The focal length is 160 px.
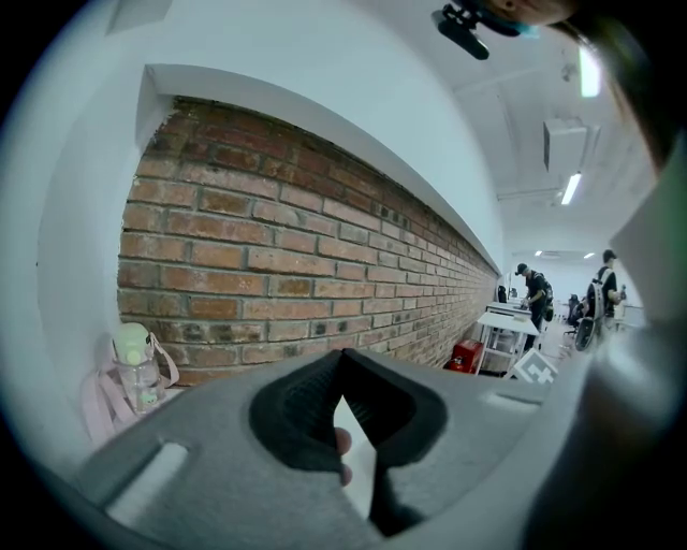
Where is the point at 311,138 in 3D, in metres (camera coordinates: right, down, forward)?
(-0.090, -0.388, 0.386)

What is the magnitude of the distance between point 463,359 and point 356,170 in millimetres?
1650

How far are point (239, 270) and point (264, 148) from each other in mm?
305

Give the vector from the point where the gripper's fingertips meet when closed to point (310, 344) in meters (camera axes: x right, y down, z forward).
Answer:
(-0.100, 0.153, 0.323)

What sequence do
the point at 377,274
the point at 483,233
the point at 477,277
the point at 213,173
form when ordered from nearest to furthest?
the point at 213,173, the point at 377,274, the point at 483,233, the point at 477,277

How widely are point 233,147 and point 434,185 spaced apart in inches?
25.07

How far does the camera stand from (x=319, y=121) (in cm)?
29.6

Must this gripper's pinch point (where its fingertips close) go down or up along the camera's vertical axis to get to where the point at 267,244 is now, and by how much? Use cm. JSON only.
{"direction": "up", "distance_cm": 11.8}

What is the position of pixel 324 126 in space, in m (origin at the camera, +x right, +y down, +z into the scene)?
(-0.044, -0.350, 0.309)

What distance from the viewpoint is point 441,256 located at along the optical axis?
2.922 feet

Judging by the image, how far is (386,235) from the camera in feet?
1.929

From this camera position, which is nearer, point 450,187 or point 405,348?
point 450,187

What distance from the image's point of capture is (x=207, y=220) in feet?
0.906

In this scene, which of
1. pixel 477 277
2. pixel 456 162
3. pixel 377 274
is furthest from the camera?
pixel 477 277

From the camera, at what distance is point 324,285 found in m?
0.451

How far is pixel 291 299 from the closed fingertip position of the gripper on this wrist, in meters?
0.319

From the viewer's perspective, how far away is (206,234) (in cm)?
27.7

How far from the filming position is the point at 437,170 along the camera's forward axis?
52.6 cm

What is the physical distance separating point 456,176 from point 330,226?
75.2cm

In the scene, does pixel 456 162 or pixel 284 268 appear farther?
pixel 456 162

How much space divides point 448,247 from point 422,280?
0.402 m

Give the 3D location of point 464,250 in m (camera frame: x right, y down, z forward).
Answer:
(1.028, -0.180, 1.184)

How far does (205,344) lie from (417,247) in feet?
2.730

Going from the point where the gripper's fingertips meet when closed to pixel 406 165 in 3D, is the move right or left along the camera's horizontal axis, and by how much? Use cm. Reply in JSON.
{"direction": "right", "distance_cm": 18.4}

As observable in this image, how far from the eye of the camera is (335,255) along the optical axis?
1.522 feet

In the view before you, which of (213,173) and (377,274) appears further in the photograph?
(377,274)

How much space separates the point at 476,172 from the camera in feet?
3.195
